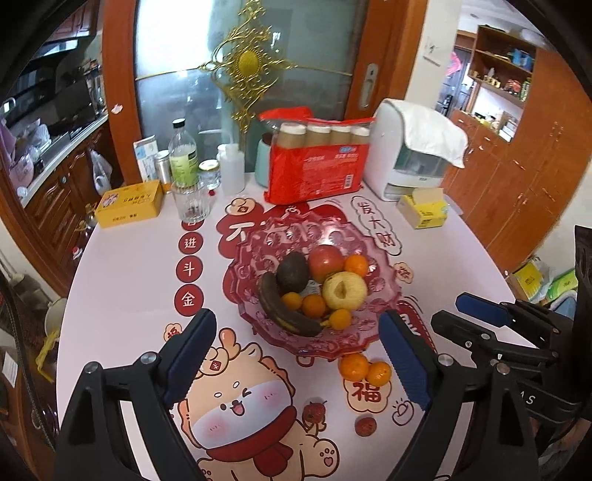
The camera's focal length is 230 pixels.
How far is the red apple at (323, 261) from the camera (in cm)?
39.6
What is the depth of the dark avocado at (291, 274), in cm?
38.3
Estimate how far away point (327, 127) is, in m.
0.47
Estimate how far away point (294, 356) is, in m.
0.32
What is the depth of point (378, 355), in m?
0.33
